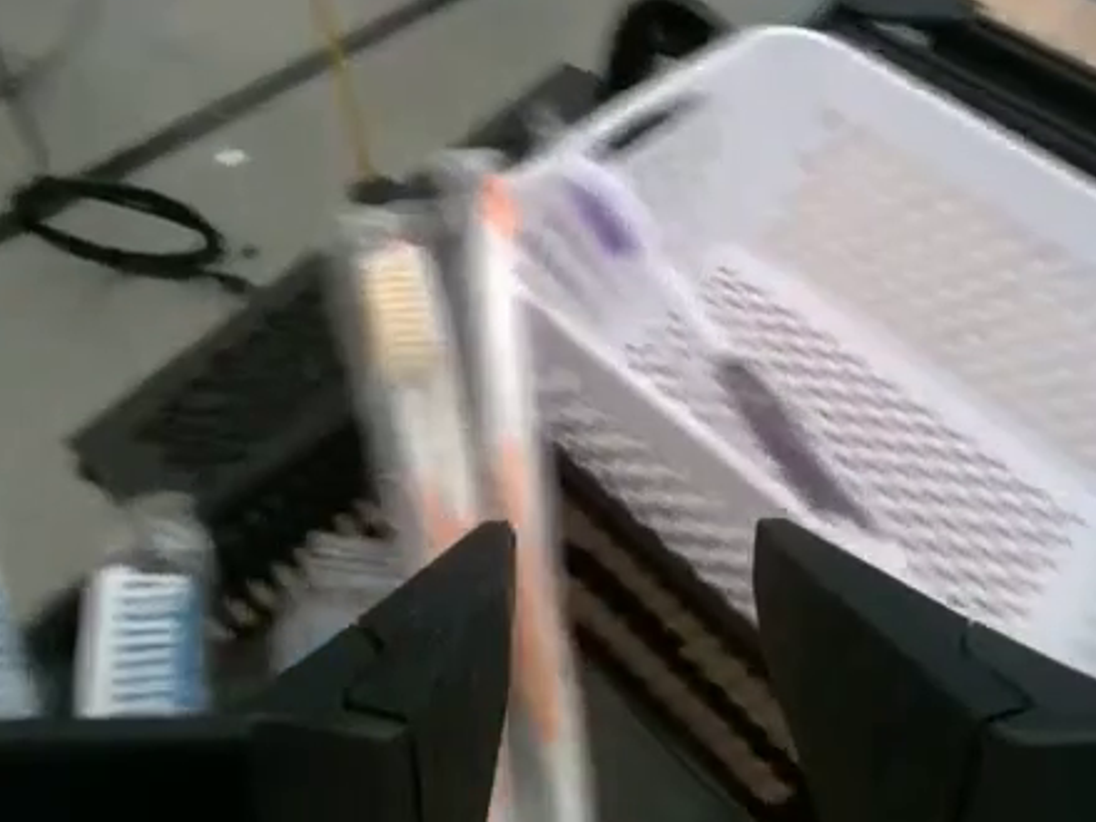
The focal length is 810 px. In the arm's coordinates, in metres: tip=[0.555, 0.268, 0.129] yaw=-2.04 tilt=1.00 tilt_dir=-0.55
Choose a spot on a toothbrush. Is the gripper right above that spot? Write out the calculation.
Toothbrush: pixel (501, 374)
Where the gripper would land: (566, 695)
Error right in the picture ≈ -0.017 m
Error up in the picture ≈ 0.055 m
Picture right, in the arm's axes = (cos(yaw), sin(yaw)) = (cos(-2.04), sin(-2.04)) = (-0.452, -0.892)
Picture up, in the arm's axes = (-sin(yaw), cos(yaw)) = (0.892, -0.452)
Move = error right · picture right + error up · picture up = -0.017 · (-0.452, -0.892) + 0.055 · (0.892, -0.452) = (0.057, -0.010) m
Target = tip + move = (0.555, 0.268) + (0.057, -0.010) = (0.612, 0.258) m
Length of the move = √(0.057² + (-0.010)²) = 0.058 m
Lined up (within 0.02 m)? 0.058 ≥ 0.02, so no
